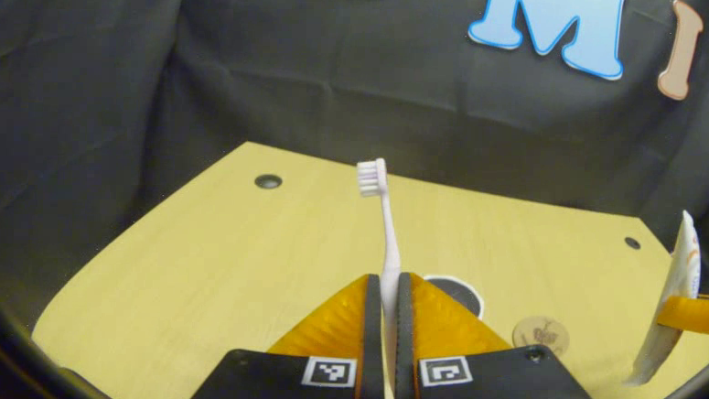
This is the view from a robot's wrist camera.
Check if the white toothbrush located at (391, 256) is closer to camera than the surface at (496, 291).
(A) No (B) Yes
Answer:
B
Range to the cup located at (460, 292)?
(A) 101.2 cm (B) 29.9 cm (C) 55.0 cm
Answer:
B
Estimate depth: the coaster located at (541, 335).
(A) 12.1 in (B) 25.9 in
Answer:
A
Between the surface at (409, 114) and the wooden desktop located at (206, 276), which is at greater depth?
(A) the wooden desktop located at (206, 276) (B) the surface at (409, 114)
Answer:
B
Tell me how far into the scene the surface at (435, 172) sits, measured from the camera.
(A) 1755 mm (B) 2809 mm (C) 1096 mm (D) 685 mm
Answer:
D
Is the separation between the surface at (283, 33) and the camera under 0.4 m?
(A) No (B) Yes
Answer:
A
